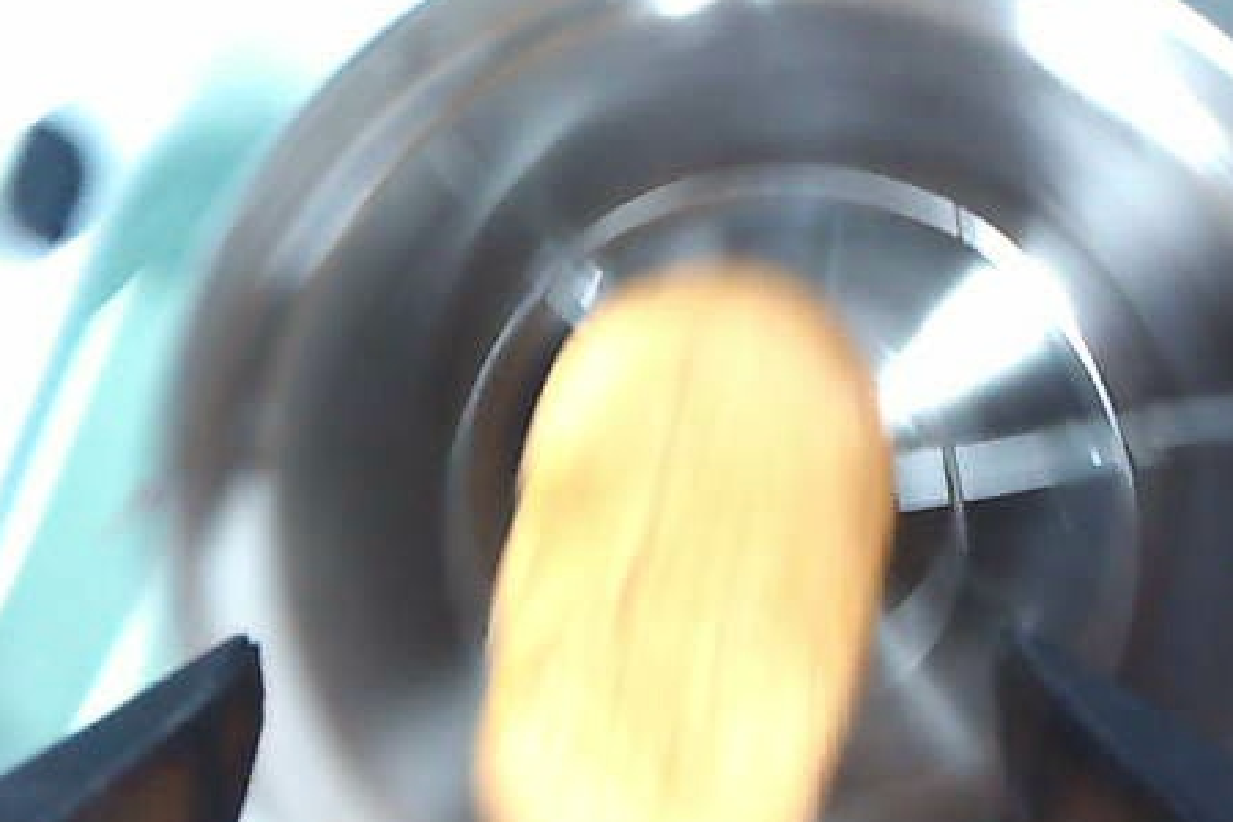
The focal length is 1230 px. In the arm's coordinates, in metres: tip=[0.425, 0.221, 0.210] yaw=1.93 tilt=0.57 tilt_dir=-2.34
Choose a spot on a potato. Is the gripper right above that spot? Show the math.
Potato: pixel (686, 606)
Spot straight below the gripper: (702, 650)
Offset right in the picture ≈ -0.002 m
Offset up in the picture ≈ 0.005 m
Picture right, in the arm's axes = (cos(yaw), sin(yaw)) = (cos(1.93), sin(1.93)) = (-0.352, 0.936)
Picture up, in the arm's axes = (-sin(yaw), cos(yaw)) = (-0.936, -0.352)
Move = offset right · picture right + offset up · picture up = -0.002 · (-0.352, 0.936) + 0.005 · (-0.936, -0.352) = (-0.004, -0.004) m
New position = tip + move = (0.425, 0.221) + (-0.004, -0.004) = (0.421, 0.217) m
Length of the move = √((-0.004)² + (-0.004)²) = 0.006 m
Lined up (within 0.02 m)? 0.006 < 0.02, so yes
